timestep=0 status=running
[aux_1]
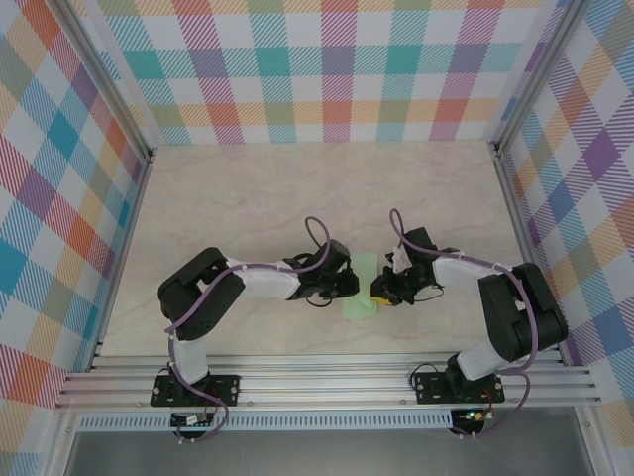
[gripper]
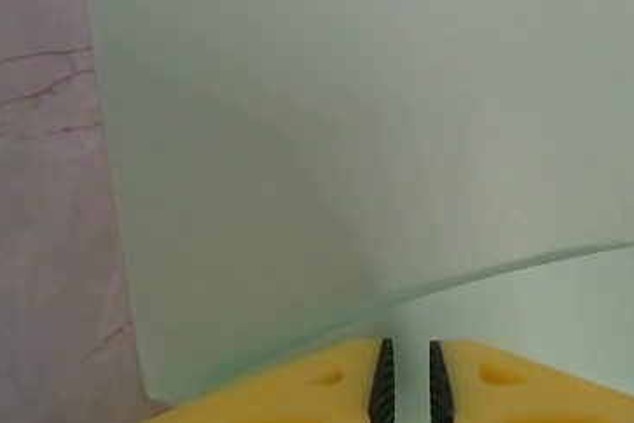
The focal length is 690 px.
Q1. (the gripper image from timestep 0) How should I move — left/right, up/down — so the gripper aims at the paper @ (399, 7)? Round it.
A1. 0.00 m to the left, then 0.04 m up

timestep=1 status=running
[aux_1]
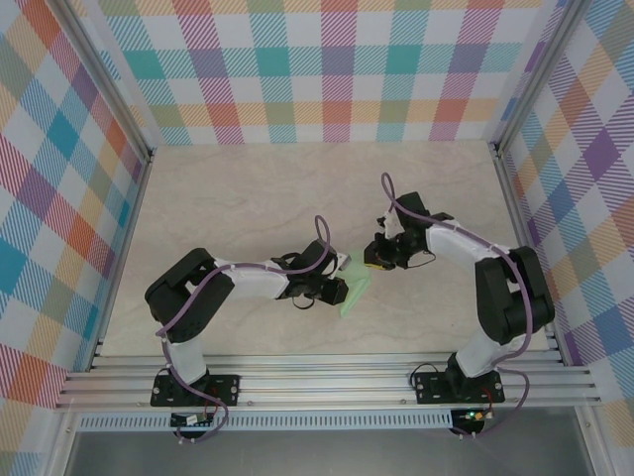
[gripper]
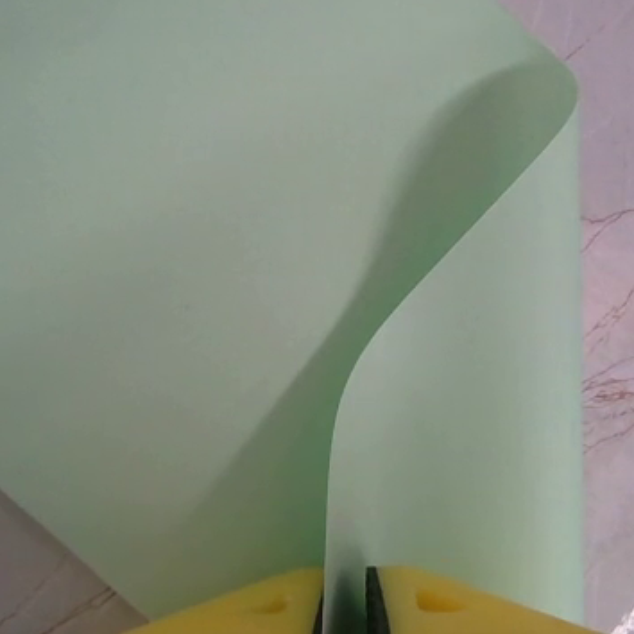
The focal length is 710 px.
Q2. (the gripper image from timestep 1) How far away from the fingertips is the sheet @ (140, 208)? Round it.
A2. 0.06 m

